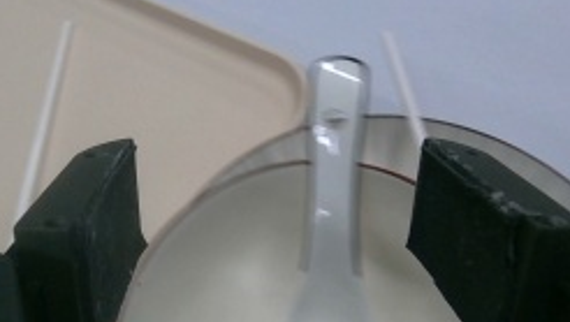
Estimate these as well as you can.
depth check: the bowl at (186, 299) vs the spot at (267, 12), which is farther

spot at (267, 12)

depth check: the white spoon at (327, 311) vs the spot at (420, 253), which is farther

white spoon at (327, 311)

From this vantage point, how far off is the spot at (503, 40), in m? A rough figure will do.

0.28

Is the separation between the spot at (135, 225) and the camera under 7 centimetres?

No.

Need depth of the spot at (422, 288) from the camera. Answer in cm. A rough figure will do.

16

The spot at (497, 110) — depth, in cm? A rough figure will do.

26

